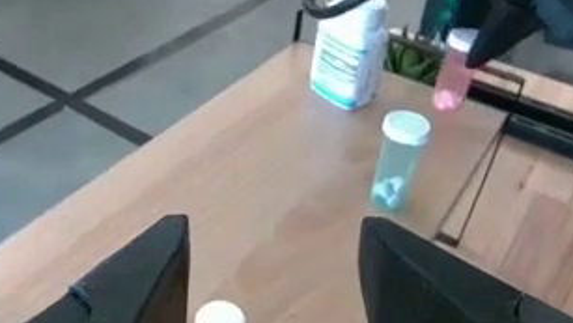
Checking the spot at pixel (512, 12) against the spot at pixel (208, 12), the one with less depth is the spot at pixel (512, 12).
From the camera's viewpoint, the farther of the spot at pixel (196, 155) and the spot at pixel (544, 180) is the spot at pixel (544, 180).
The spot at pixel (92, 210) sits 36.0 cm from the camera.
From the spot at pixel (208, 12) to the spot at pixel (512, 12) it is 243.1 cm.
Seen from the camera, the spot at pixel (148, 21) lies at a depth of 261.8 cm.
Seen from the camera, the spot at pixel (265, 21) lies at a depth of 272.8 cm.
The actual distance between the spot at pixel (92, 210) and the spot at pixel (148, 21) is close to 240.2 cm.
